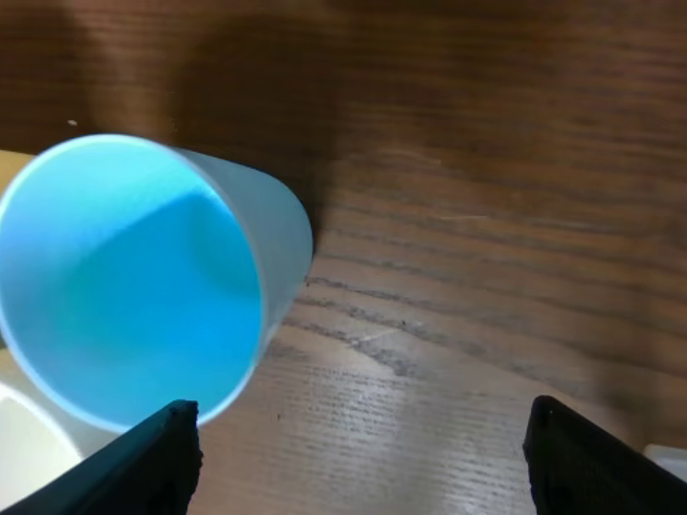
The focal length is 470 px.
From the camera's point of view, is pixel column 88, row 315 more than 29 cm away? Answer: No
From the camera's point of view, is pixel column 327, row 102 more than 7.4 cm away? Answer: Yes
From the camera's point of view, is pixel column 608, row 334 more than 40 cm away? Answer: No
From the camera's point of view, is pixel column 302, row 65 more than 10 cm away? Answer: Yes
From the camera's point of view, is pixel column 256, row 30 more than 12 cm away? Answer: Yes
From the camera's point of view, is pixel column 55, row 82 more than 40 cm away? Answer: No
